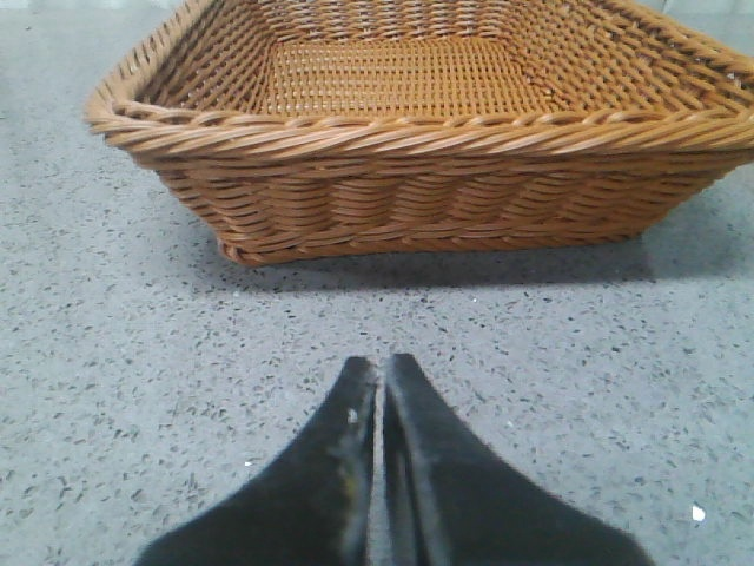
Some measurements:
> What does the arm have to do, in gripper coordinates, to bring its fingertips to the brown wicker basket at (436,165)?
2.0 centimeters to the right, then 3.5 centimeters up, then 8.3 centimeters forward
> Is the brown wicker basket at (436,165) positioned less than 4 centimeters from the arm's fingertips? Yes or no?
no
